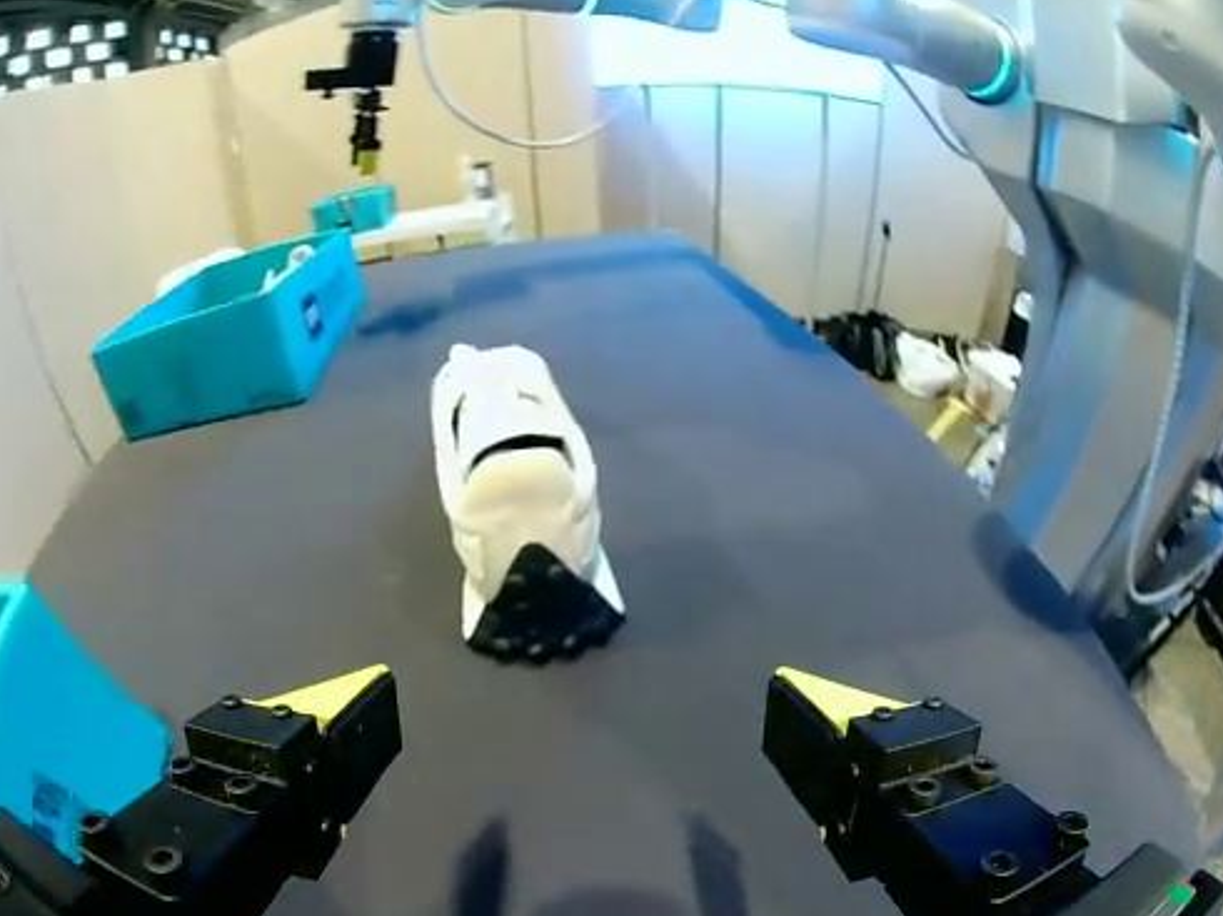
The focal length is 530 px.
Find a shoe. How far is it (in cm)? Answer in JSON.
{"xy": [517, 470], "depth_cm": 23.4}
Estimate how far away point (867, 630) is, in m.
0.28
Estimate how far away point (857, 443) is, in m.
0.44
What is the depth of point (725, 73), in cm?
136.3
